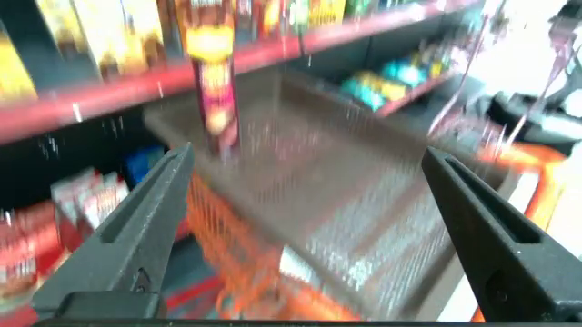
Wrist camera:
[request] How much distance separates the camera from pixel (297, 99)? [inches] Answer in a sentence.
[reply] Pixel (297, 99) appears at a camera distance of 28.0 in.
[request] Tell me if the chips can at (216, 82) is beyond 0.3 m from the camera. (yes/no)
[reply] Yes.
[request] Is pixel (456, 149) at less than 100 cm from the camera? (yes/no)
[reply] Yes.
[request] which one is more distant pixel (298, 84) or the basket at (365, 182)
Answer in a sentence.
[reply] Looking at pixel (298, 84) and the basket at (365, 182), the one further back is pixel (298, 84).
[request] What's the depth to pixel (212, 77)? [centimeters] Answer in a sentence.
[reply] From the lens, pixel (212, 77) is about 46.7 cm away.
